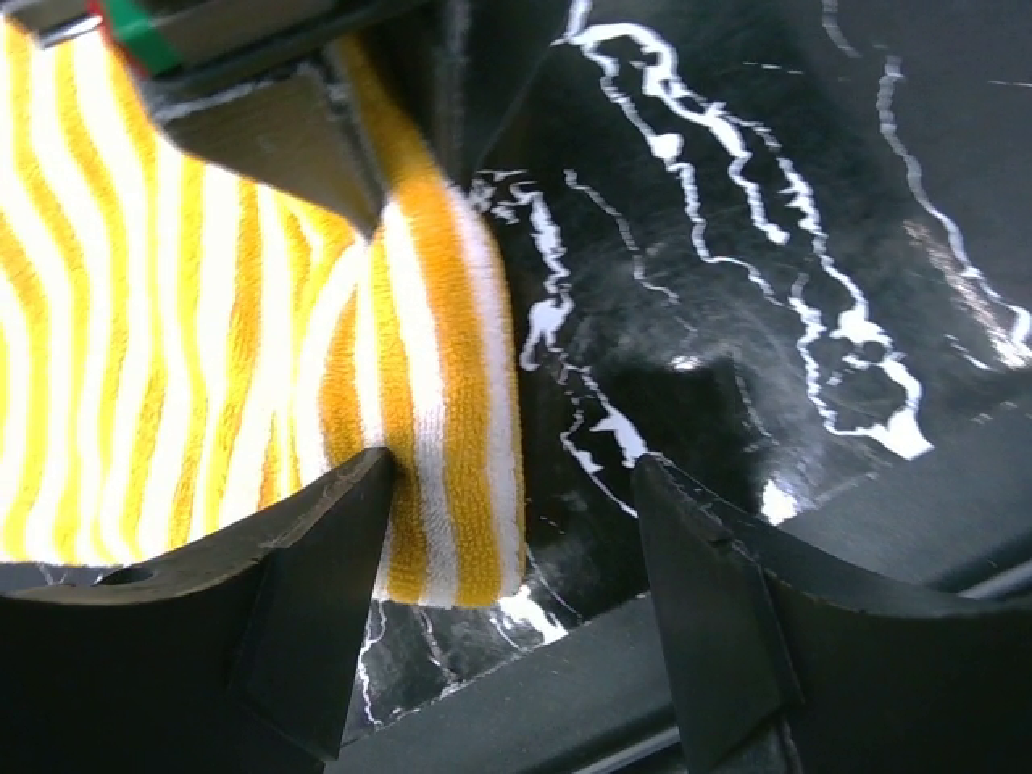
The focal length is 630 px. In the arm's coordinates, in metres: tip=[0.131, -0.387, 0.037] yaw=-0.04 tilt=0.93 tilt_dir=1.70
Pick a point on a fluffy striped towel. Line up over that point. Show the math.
Fluffy striped towel: pixel (210, 342)
Going straight down, the gripper lands at: (512, 473)
Gap right in the image ≈ -0.086 m
Gap up in the image ≈ 0.034 m
Image right, in the arm's axes = (cos(yaw), sin(yaw)) = (cos(-0.04), sin(-0.04)) = (0.999, -0.040)
Image up, in the arm's axes = (-sin(yaw), cos(yaw)) = (0.040, 0.999)
Move = gap right · image right + gap up · image up = -0.086 · (0.999, -0.040) + 0.034 · (0.040, 0.999) = (-0.085, 0.037) m
Goal = tip + move = (0.131, -0.387) + (-0.085, 0.037) = (0.046, -0.350) m
Distance to move = √((-0.085)² + 0.037²) = 0.093 m
Lined up before moving (within 0.02 m)? 0.093 ≥ 0.02, so no
